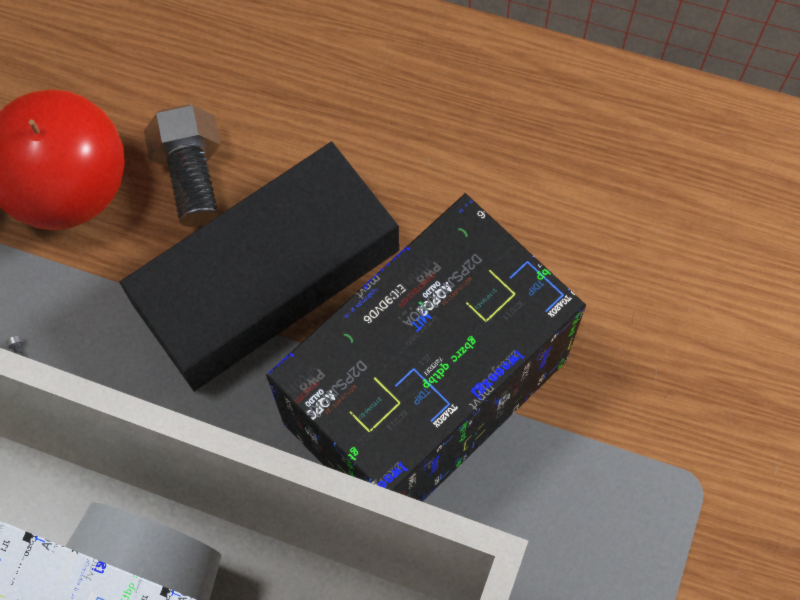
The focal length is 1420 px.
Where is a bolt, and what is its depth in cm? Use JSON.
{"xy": [186, 159], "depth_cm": 69.5}
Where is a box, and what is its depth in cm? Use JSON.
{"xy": [262, 265], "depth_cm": 66.4}
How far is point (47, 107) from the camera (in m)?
0.665
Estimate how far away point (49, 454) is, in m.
0.668
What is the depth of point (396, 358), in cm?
59.5
